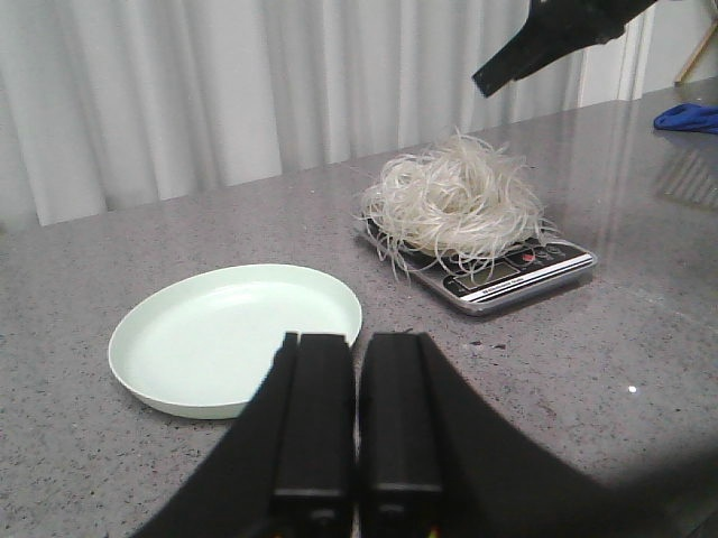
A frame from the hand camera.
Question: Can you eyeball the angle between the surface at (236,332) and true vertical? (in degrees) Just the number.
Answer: 89

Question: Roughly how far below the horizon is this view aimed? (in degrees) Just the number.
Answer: 28

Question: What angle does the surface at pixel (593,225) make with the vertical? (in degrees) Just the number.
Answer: 90

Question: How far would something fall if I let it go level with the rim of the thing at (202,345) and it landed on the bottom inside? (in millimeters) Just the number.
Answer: 19

